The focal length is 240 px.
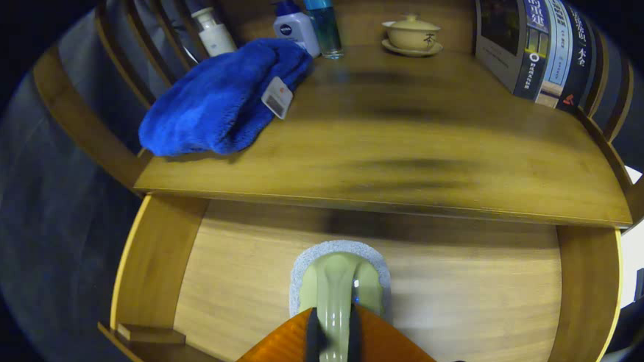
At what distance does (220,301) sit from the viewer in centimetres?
24.4

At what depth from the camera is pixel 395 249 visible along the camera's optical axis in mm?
236

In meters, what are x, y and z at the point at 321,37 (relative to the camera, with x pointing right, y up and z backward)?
(-0.005, 0.253, -0.302)

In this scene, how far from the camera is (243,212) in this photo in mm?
314

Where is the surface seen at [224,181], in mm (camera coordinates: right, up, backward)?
(-84, 2, -197)

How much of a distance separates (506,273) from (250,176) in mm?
288

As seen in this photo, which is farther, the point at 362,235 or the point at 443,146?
the point at 362,235

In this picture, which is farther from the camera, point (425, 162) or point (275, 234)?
point (275, 234)

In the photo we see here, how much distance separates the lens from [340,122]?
0.698 feet

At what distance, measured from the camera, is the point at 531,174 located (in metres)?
0.135

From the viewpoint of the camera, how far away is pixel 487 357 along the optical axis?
0.135 m

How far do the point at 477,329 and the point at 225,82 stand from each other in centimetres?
36.7

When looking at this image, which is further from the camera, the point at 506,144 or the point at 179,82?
the point at 179,82

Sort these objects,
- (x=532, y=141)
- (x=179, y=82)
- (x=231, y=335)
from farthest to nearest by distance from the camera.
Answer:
(x=179, y=82) → (x=231, y=335) → (x=532, y=141)

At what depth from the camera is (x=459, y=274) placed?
20.3 centimetres

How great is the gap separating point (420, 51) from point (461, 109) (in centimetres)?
15.8

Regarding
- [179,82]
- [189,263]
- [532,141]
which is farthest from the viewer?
[189,263]

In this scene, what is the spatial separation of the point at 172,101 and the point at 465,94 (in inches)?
12.69

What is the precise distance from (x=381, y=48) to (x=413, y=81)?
159 millimetres

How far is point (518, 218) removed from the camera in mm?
123

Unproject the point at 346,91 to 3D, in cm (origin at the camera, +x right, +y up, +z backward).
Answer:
(2.5, 11.5, -25.1)

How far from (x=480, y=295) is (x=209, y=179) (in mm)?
302

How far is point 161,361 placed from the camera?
133 mm
